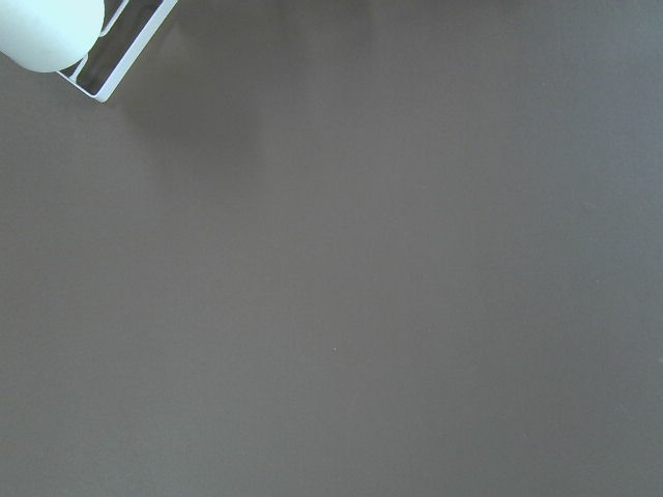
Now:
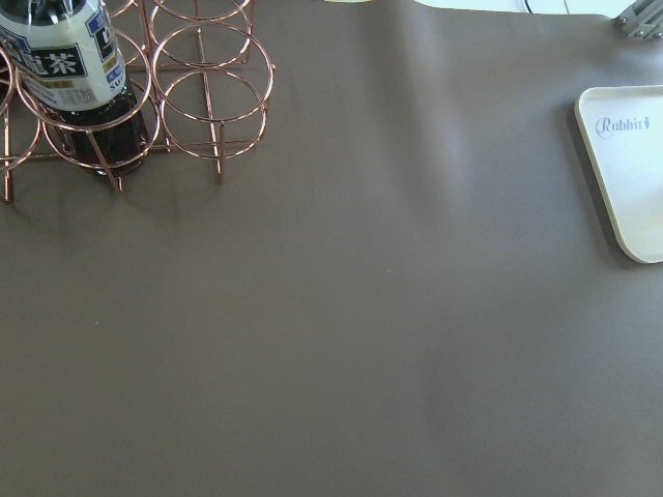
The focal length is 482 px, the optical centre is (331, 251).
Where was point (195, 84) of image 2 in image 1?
out of view
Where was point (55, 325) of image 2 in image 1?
[503, 84]
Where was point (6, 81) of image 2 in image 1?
out of view
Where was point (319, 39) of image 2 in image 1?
out of view
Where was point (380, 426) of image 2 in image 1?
out of view
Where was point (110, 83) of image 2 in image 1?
out of view
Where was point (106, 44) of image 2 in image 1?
out of view
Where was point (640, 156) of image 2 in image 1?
out of view
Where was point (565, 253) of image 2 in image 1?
out of view
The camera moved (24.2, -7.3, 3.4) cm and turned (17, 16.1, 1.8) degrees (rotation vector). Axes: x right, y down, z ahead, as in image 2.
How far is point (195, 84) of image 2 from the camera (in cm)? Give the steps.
Same point in image 1: out of view, so can't triangulate
Estimated depth ~ 47.5 cm
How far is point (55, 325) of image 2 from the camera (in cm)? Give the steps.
Same point in image 1: (503, 84)
Lens distortion: small
With the camera's turn undone = (503, 84) rotated by (-17, -16.1, -1.8) degrees = (352, 236)
Shift in x = 352 - 55 = 297 px
Pixels from centre = 352 - 331 = 21 px
Depth = (focal length * move right - pixels from centre * move ahead) / shift = (482 * 24.2 - 21 * 3.4) / 297 = (11664.4 - 71.4) / 297 = 11593 / 297 = 39.0 cm
